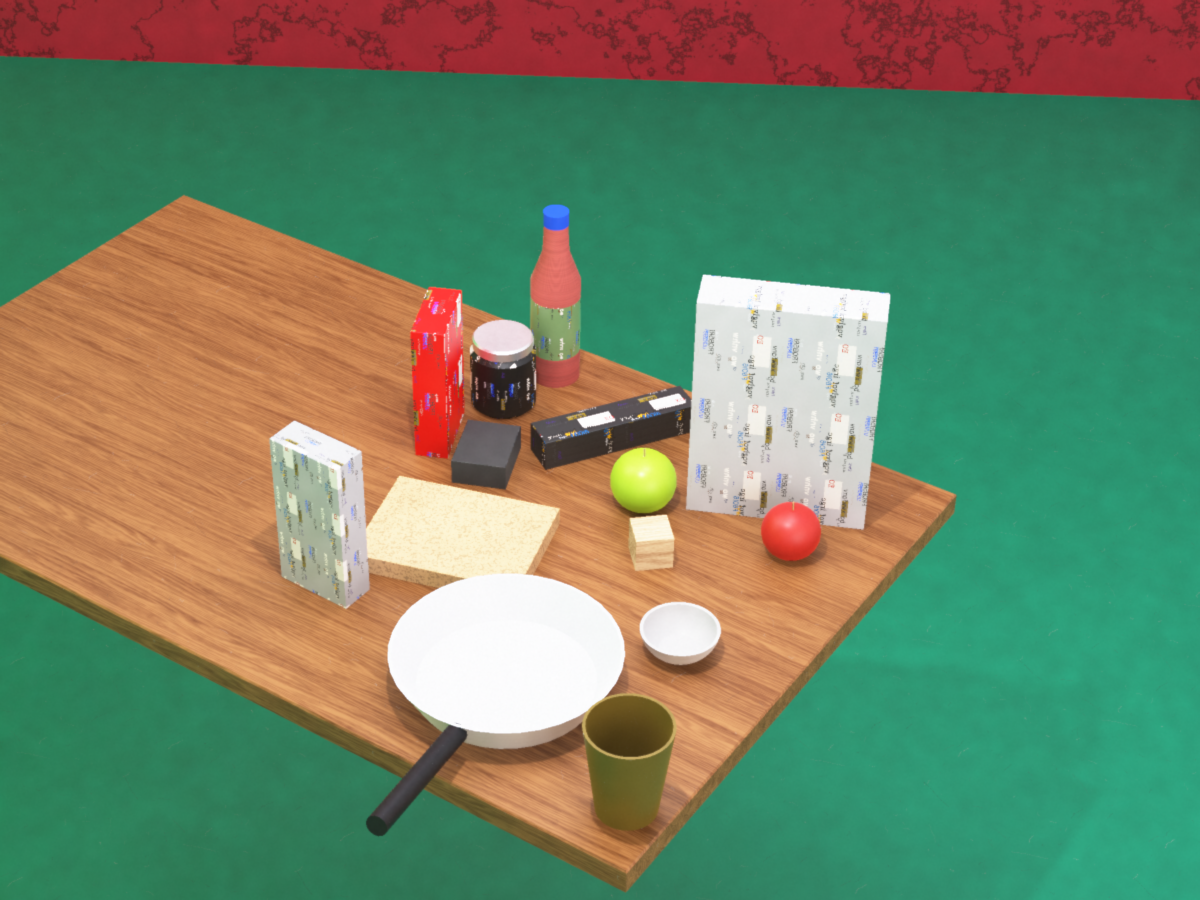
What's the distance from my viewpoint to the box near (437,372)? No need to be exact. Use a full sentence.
In camera coordinates, the box near (437,372) has a depth of 249 cm.
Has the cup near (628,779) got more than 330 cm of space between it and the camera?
no
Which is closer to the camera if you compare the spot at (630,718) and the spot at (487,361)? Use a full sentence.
Measured from the camera, the closer of the spot at (630,718) and the spot at (487,361) is the spot at (630,718).
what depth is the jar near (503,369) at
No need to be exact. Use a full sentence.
The camera is separated from the jar near (503,369) by 257 cm.
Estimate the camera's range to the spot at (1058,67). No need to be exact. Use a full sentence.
From the lens, the spot at (1058,67) is about 503 cm away.
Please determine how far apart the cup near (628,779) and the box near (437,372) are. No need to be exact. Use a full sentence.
The straight-line distance between the cup near (628,779) and the box near (437,372) is 63 cm.
